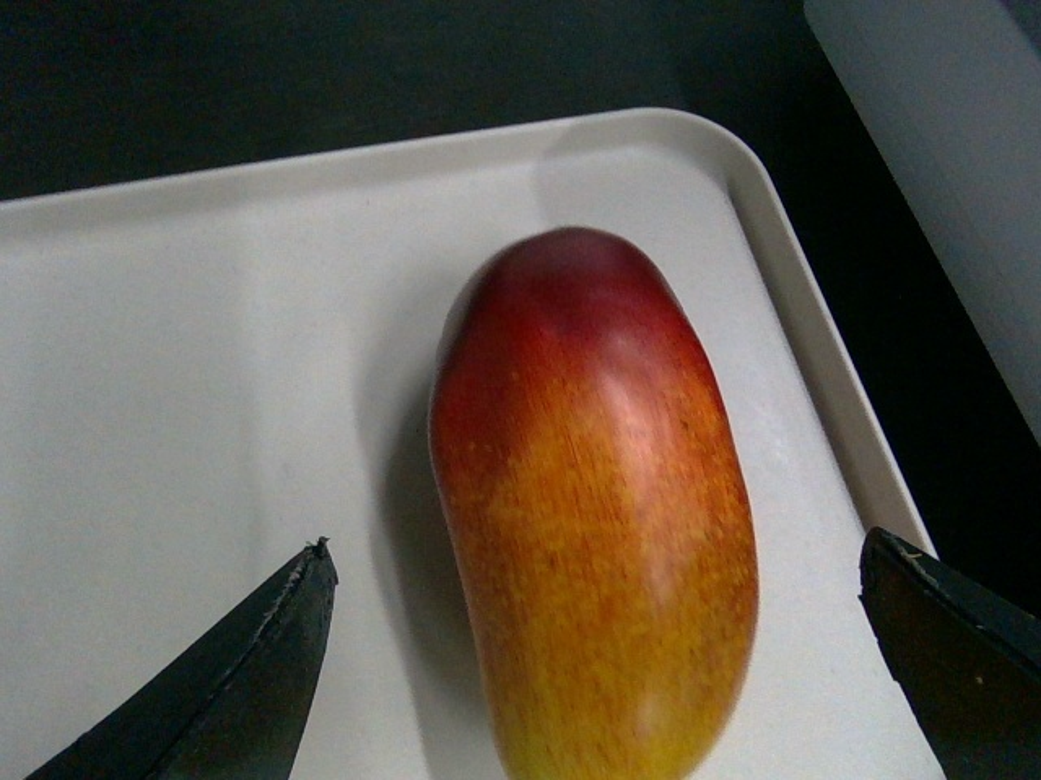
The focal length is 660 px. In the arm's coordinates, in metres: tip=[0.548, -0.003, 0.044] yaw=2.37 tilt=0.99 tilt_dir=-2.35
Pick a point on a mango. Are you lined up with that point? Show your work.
Mango: at (592, 486)
Where the gripper would land if it went straight down: (591, 561)
Error right in the picture ≈ 0.001 m
Error up in the picture ≈ 0.012 m
Picture right, in the arm's axes = (cos(yaw), sin(yaw)) = (cos(2.37), sin(2.37)) = (-0.717, 0.697)
Picture up, in the arm's axes = (-sin(yaw), cos(yaw)) = (-0.697, -0.717)
Move = error right × picture right + error up × picture up = 0.001 × (-0.717, 0.697) + 0.012 × (-0.697, -0.717) = (-0.009, -0.008) m
Goal = tip + move = (0.548, -0.003) + (-0.009, -0.008) = (0.539, -0.011) m
Length of the move = √((-0.009)² + (-0.008)²) = 0.012 m
Lined up (within 0.02 m)? 0.012 < 0.02, so yes
